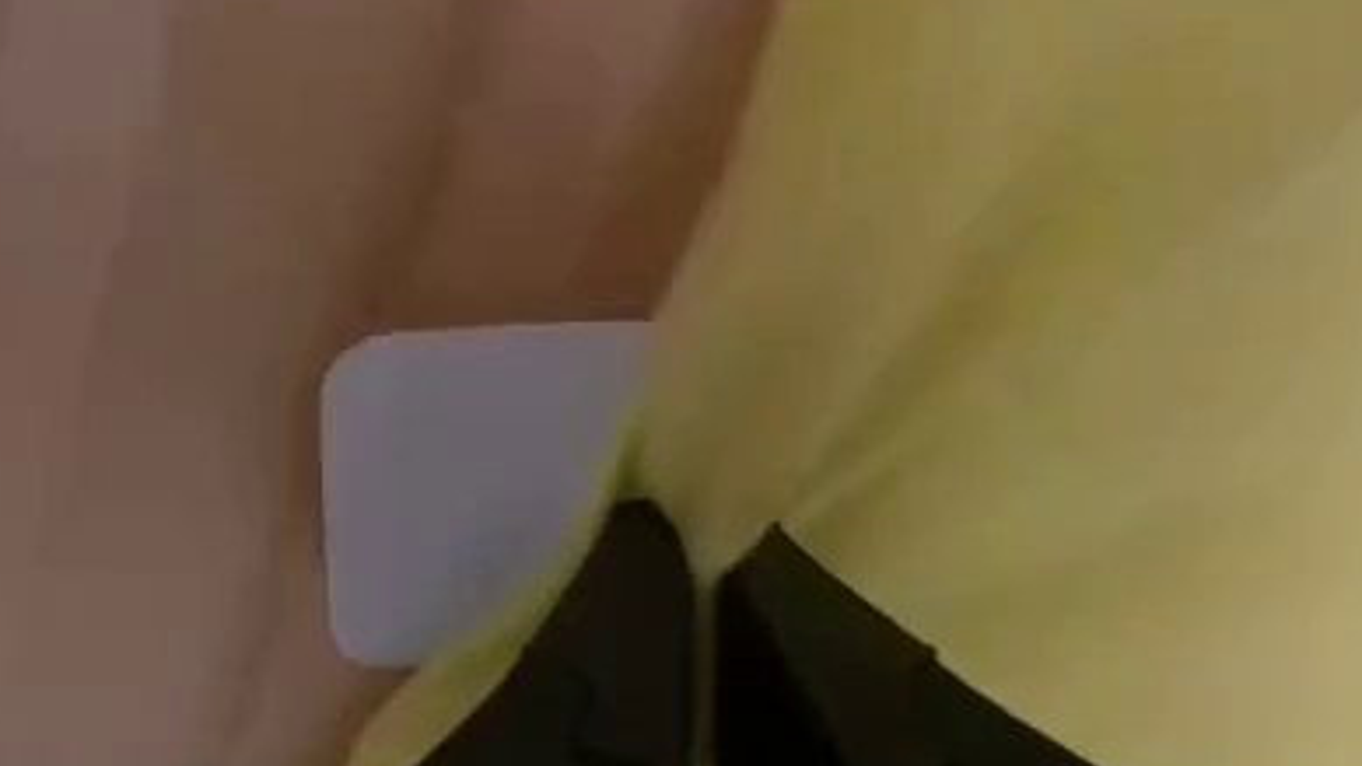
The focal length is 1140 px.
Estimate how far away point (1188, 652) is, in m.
0.125
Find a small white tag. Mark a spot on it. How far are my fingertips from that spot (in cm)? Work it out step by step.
Where the fingertips would meet: pixel (731, 573), depth ≈ 11.0 cm
Small white tag: pixel (470, 477), depth ≈ 10.3 cm
Forward = object depth − fingertip depth = 10.3 − 11.0 = -0.7 cm
Right of the fingertips ≈ -2.4 cm
Down from the fingertips ≈ -1.0 cm
Straight-line distance = √(forward² + right² + down²) = √((-0.7)² + (-2.4)² + (-1.0)²) = 2.7 cm
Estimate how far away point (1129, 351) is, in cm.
11.2
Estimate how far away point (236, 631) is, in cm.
10.5
